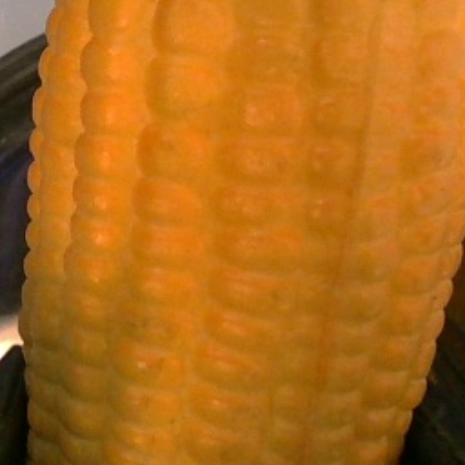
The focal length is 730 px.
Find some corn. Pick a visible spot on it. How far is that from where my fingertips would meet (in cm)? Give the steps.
Where the fingertips would meet: at (200, 376), depth ≈ 10.0 cm
Corn: at (262, 100), depth ≈ 7.1 cm
Ahead = object depth - fingertip depth = 7.1 - 10.0 = -2.9 cm
Right of the fingertips ≈ 0.4 cm
Down from the fingertips ≈ -3.4 cm
Distance = √(ahead² + right² + down²) = √((-2.9)² + 0.4² + (-3.4)²) = 4.5 cm
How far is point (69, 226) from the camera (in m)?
0.079
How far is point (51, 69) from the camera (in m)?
0.080
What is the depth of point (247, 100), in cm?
7.1
